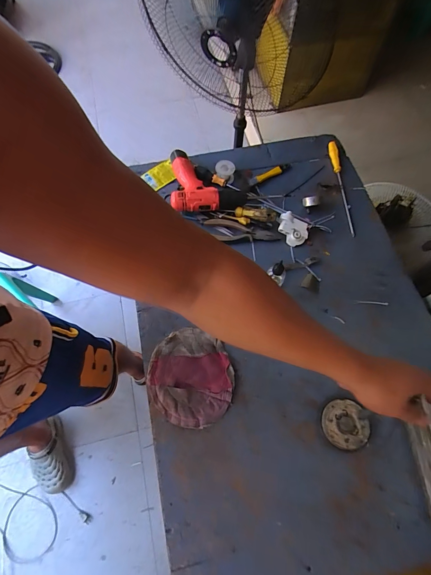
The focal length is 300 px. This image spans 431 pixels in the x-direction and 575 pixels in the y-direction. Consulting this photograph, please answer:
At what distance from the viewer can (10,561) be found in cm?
101.7

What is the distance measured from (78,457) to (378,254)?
1.235 m

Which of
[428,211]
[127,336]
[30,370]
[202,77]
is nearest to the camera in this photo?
[30,370]

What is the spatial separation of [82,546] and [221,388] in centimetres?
95.5

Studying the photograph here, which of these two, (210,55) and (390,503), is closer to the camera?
(390,503)

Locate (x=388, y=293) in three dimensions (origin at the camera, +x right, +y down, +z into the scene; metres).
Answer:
(0.395, 0.015, 0.685)

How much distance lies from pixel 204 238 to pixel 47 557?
1.351 m

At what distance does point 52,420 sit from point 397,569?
111.5 cm

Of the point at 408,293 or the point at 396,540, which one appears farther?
the point at 408,293

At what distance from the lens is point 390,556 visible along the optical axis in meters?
0.528

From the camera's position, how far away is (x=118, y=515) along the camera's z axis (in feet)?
3.508

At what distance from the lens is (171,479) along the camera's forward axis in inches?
22.05

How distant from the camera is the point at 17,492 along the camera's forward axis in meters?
1.068

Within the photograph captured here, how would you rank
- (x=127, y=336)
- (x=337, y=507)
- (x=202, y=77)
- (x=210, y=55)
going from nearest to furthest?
1. (x=337, y=507)
2. (x=210, y=55)
3. (x=202, y=77)
4. (x=127, y=336)

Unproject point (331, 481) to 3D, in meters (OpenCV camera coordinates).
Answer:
(0.209, 0.351, 0.541)

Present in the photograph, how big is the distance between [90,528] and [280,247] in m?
1.171

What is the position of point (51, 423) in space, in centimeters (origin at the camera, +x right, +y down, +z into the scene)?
(-61.7, 51.2, 112.8)

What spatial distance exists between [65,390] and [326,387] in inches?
20.69

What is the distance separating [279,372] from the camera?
24.76 inches

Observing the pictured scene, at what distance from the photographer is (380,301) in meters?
0.687

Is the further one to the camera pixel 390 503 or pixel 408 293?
pixel 408 293

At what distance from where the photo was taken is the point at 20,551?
1032mm

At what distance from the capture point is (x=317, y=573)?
504 mm
